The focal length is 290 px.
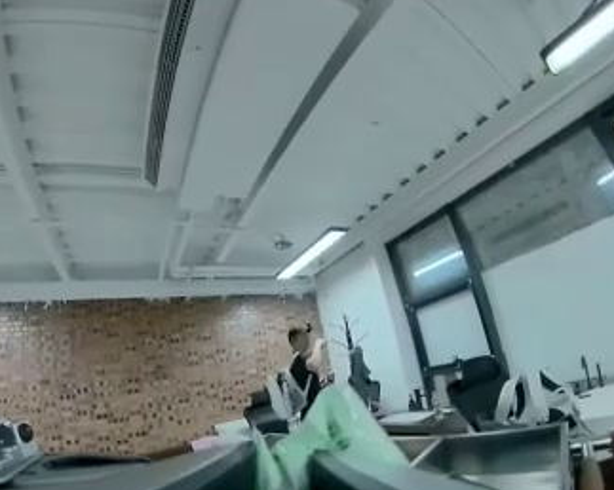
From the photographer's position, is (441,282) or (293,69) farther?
(441,282)

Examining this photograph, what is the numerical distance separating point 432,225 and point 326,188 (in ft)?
4.513

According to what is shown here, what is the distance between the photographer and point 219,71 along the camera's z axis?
4.225ft

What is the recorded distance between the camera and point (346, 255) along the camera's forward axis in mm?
4060

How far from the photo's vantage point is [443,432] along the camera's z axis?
61.35 inches

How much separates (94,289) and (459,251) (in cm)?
442.4

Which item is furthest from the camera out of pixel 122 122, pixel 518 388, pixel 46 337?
pixel 46 337

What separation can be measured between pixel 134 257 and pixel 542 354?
4557 mm

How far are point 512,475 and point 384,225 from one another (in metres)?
3.404

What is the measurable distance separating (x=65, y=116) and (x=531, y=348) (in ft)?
13.638

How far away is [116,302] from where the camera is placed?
127.56 inches

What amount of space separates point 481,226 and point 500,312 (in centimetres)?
90.1

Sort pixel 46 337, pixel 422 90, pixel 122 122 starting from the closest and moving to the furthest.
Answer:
pixel 122 122 < pixel 422 90 < pixel 46 337

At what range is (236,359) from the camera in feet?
11.993

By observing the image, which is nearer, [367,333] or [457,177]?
[457,177]

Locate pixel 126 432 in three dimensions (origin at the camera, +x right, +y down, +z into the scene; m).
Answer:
(-2.163, 2.162, 2.571)

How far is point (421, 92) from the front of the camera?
7.042ft

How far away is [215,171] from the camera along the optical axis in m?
1.900

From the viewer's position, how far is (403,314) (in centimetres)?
343.0

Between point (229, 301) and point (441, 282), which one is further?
point (229, 301)

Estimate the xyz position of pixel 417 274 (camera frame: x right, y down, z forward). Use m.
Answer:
(1.376, 0.337, 3.491)

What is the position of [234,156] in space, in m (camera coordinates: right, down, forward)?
(-0.452, -0.575, 1.820)

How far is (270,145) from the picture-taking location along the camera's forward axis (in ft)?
5.977
